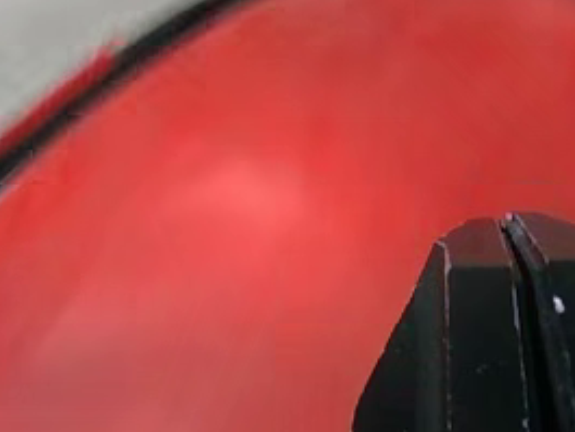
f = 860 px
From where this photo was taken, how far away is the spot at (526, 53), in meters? 0.116 m
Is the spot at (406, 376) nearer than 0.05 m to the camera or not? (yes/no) No
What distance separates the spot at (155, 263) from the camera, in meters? 0.116 m
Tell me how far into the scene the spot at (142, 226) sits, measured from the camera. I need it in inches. 4.7 in
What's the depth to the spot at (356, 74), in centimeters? 12.1 cm
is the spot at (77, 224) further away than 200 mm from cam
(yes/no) No
